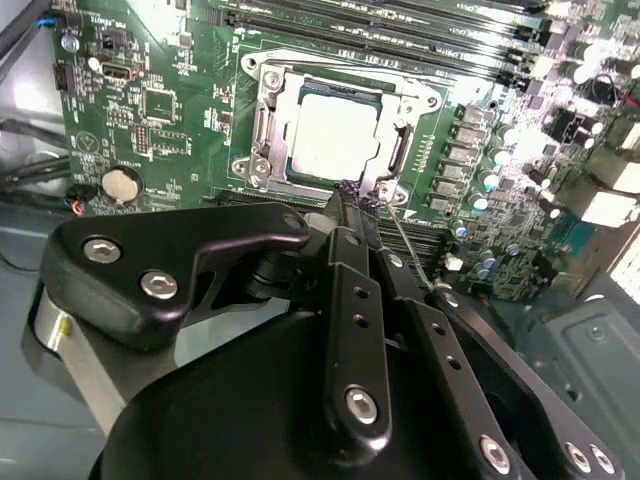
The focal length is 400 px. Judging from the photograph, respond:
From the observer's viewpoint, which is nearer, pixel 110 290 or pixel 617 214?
pixel 110 290

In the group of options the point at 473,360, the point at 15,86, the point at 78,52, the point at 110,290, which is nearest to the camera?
the point at 110,290

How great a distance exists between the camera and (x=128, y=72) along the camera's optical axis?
0.187m

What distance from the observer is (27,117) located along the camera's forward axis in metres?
0.225

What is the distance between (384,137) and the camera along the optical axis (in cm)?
20.8

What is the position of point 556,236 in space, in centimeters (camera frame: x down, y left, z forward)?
(-0.1, -14.8, 24.5)

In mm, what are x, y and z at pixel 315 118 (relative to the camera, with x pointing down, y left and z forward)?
(-61, 1, 202)

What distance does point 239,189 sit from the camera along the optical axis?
9.12 inches

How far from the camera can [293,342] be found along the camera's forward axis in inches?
3.11

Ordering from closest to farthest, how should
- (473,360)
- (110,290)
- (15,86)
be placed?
(110,290)
(473,360)
(15,86)

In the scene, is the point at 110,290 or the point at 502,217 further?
the point at 502,217

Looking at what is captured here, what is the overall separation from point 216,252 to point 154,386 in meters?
0.035

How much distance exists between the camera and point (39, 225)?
0.248 m

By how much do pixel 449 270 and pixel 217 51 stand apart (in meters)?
0.177

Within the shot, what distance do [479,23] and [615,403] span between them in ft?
0.604

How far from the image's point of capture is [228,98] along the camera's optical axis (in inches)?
8.06

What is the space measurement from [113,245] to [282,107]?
0.144m

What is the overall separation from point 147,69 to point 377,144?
0.123 m

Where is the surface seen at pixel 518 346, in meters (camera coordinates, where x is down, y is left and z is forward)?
(0.065, -0.119, 0.235)

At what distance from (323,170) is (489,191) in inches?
3.88

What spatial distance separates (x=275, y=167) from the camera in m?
0.217

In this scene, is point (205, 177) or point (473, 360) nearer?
point (473, 360)

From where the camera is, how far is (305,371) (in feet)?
0.241
